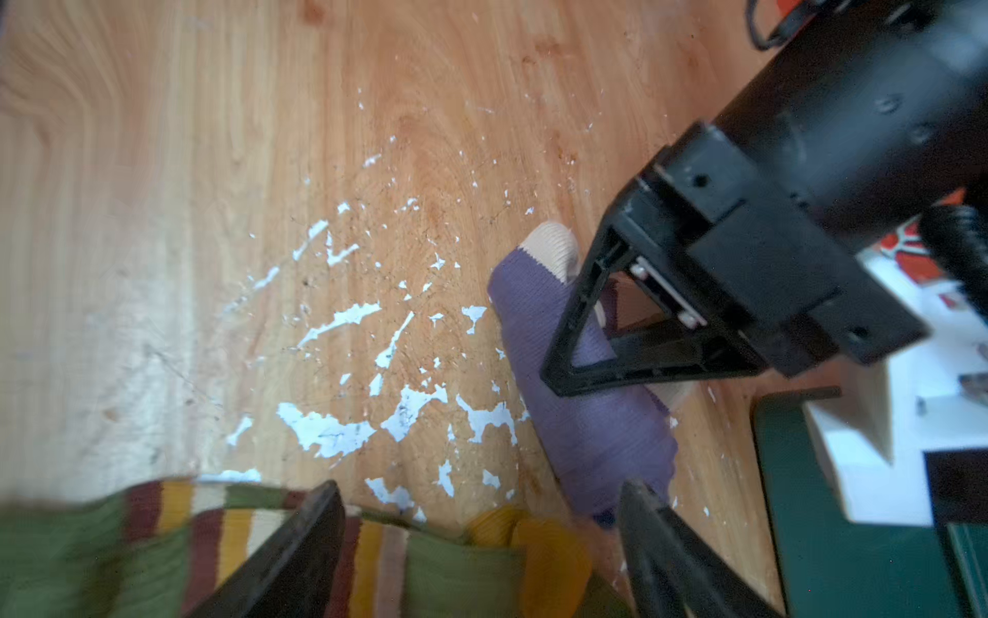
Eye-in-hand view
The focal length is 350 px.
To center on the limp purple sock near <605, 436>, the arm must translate right.
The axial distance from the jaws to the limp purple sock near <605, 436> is 4.4 centimeters.
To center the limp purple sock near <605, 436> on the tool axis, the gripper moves 5.3 centimeters right and 2.6 centimeters down.
